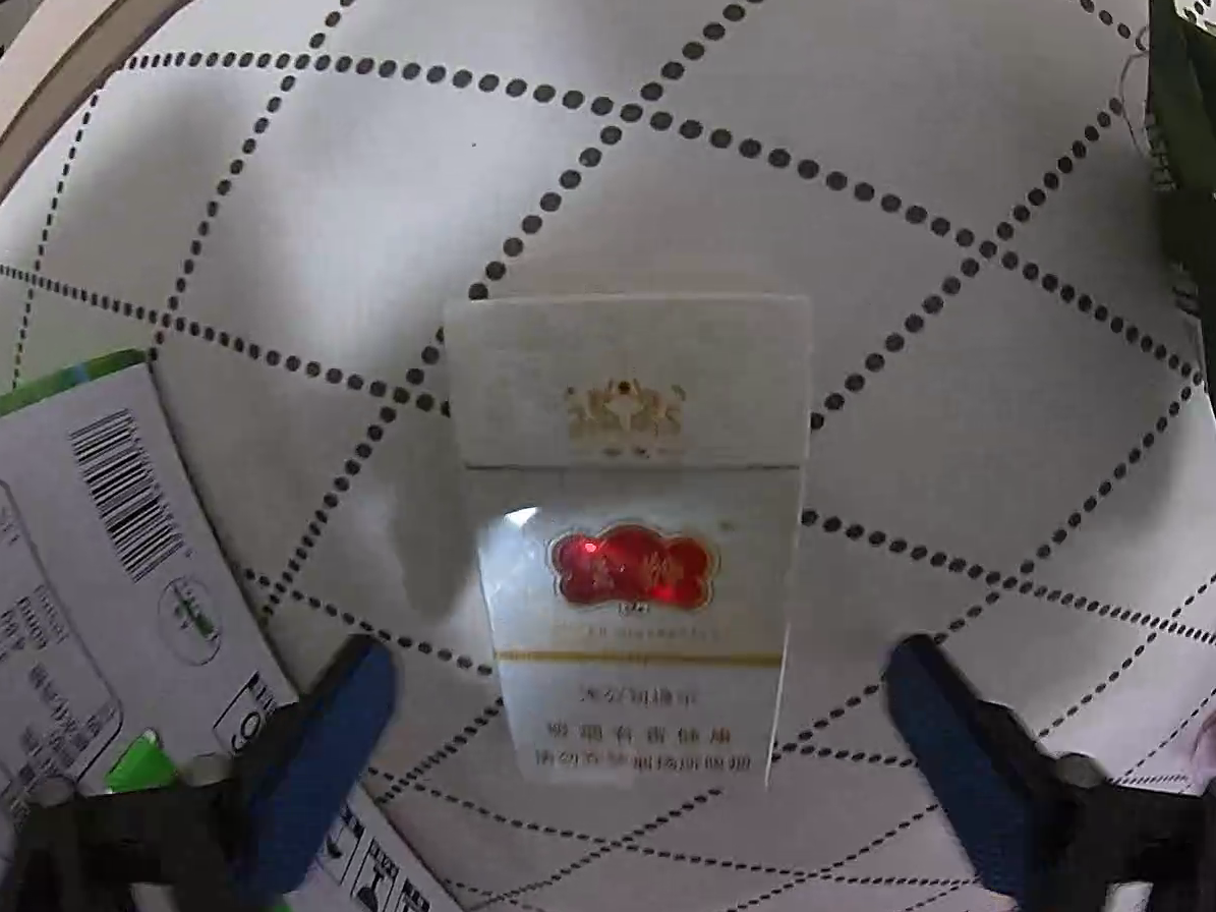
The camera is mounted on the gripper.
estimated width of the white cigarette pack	2 inches
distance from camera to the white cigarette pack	4 inches
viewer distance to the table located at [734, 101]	3 inches
